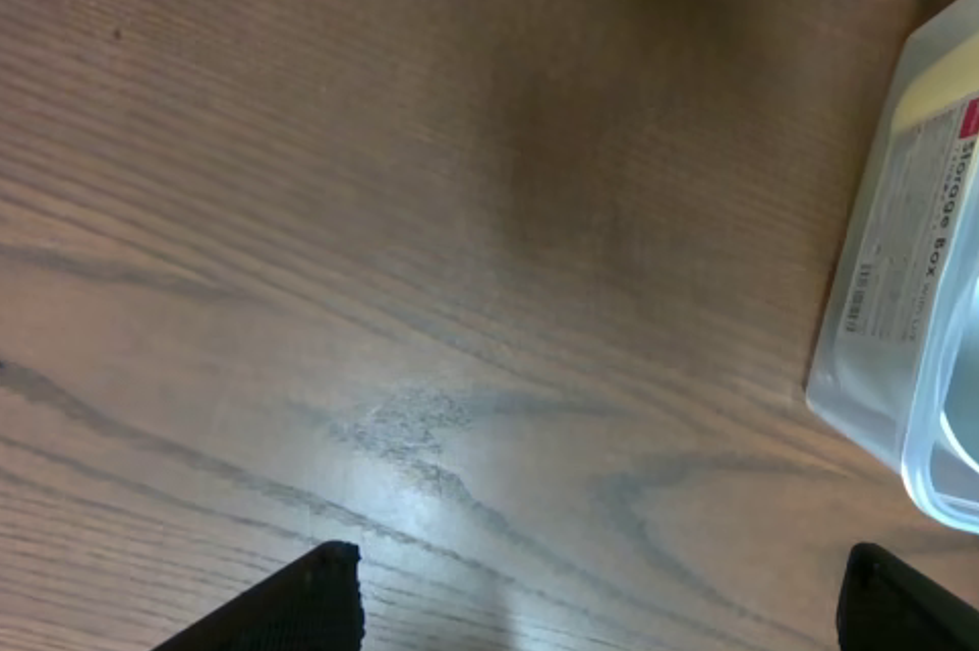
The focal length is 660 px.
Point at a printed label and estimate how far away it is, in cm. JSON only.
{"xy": [933, 149], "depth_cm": 21.4}
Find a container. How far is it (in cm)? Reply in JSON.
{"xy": [900, 354], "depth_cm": 20.3}
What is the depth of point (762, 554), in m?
0.289
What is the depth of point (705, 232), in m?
0.269
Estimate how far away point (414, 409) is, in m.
0.264
